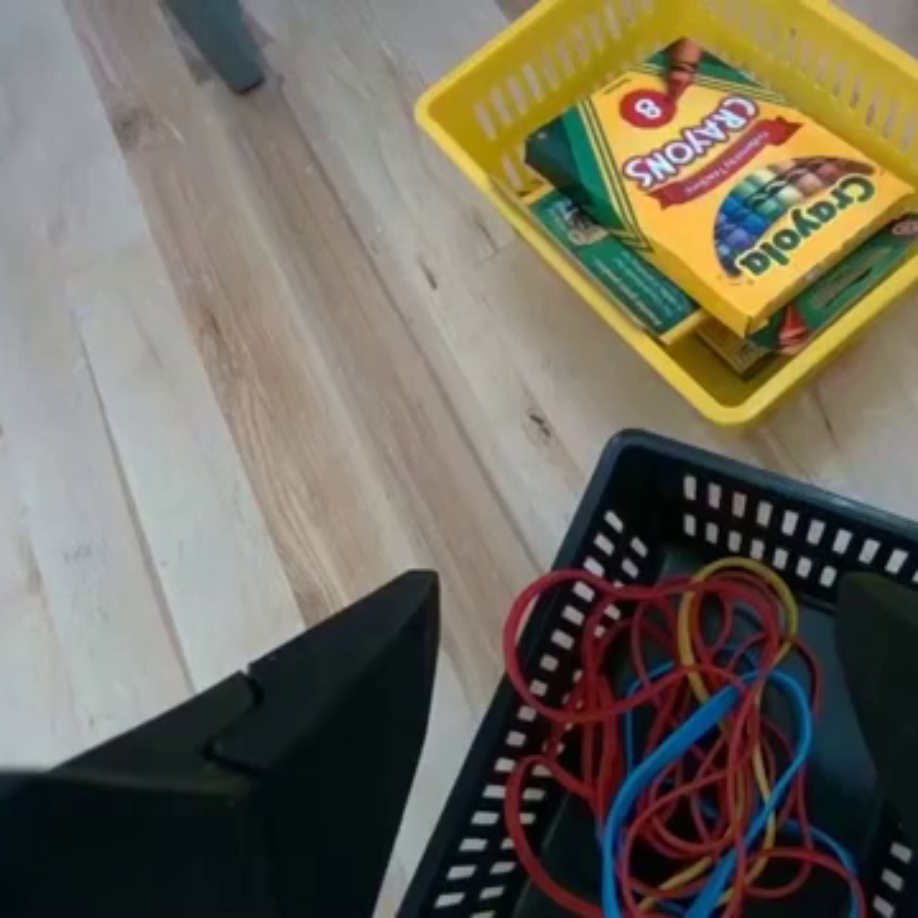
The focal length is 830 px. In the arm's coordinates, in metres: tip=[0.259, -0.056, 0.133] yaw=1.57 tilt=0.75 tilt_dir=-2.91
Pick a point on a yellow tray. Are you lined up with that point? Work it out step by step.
Yellow tray: pixel (847, 77)
Going straight down, the gripper lands at: (697, 697)
Offset right in the image ≈ 0.057 m
Offset up in the image ≈ 0.180 m
Image right, in the arm's axes = (cos(yaw), sin(yaw)) = (cos(1.57), sin(1.57)) = (0.001, 1.000)
Image up, in the arm's axes = (-sin(yaw), cos(yaw)) = (-1.000, 0.001)
Move = offset right · image right + offset up · image up = 0.057 · (0.001, 1.000) + 0.180 · (-1.000, 0.001) = (-0.180, 0.057) m
New position = tip + move = (0.259, -0.056) + (-0.180, 0.057) = (0.079, 0.001) m
Length of the move = √((-0.180)² + 0.057²) = 0.189 m
Lined up (within 0.02 m)? 0.189 ≥ 0.02, so no
